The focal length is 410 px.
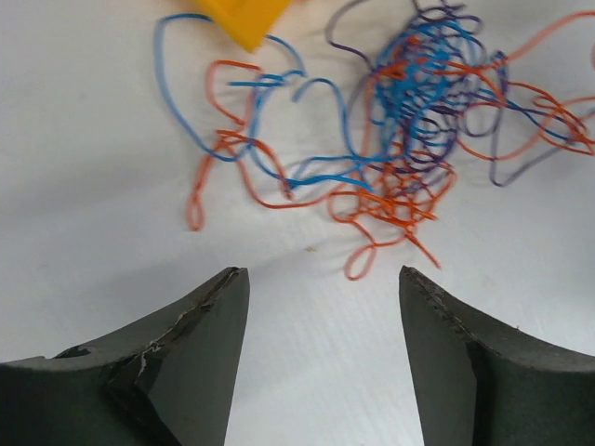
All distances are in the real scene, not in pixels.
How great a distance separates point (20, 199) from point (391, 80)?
0.204 m

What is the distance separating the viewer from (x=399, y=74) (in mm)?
233

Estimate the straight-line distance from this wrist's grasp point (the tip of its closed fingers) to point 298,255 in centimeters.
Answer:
8.2

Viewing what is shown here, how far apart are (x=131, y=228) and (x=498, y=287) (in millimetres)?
231

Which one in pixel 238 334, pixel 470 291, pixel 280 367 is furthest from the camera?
pixel 470 291

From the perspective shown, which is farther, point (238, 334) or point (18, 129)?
point (18, 129)

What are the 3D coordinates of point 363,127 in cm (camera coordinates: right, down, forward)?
(3.8, -5.6, 23.7)

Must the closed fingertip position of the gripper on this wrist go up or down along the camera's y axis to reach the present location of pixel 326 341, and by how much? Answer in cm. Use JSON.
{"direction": "down", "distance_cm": 5.0}

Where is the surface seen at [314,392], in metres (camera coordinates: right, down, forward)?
(0.010, 0.101, 0.236)

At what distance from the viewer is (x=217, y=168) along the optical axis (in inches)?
8.62

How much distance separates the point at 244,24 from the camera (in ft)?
0.605

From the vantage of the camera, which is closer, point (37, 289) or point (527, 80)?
point (37, 289)

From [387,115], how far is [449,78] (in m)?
0.048

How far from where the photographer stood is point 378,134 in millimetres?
239

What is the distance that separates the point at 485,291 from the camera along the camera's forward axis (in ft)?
0.852

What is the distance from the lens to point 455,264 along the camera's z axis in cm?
25.4

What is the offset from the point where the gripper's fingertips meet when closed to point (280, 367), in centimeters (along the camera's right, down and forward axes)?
(-1.8, 6.3, 8.2)

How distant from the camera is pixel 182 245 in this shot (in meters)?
0.217

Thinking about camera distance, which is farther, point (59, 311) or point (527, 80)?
point (527, 80)

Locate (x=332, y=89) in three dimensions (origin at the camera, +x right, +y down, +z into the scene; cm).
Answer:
(2.0, -7.7, 23.2)

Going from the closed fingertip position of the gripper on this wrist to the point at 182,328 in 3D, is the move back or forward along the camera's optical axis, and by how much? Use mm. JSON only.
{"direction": "back", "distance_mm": 60}

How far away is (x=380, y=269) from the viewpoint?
0.242 metres

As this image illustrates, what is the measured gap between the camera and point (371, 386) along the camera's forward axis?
0.244 metres

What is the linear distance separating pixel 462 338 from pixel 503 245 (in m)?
0.211

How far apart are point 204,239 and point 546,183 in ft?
0.762

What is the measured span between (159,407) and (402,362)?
8.06 inches

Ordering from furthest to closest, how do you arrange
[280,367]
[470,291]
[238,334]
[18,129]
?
1. [470,291]
2. [280,367]
3. [18,129]
4. [238,334]
